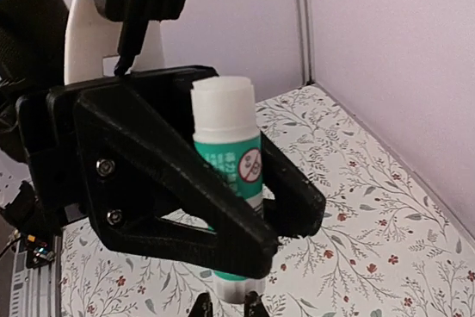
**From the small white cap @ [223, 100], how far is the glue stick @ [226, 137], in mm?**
10 millimetres

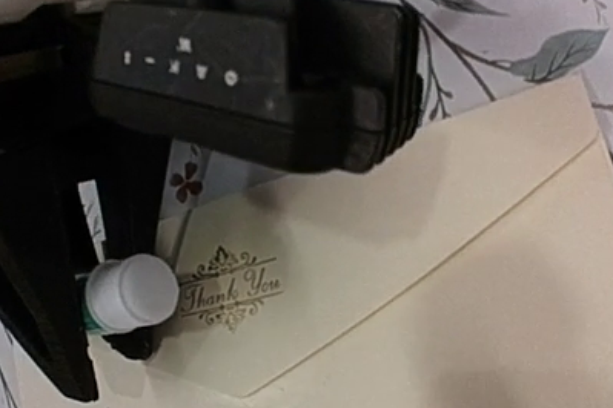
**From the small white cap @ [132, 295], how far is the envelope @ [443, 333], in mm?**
76 millimetres

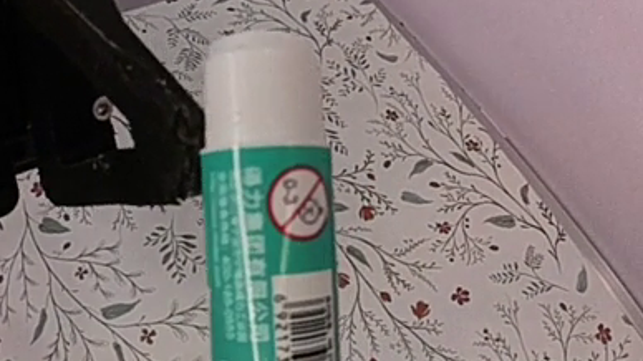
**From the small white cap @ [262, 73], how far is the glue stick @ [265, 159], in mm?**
12 millimetres

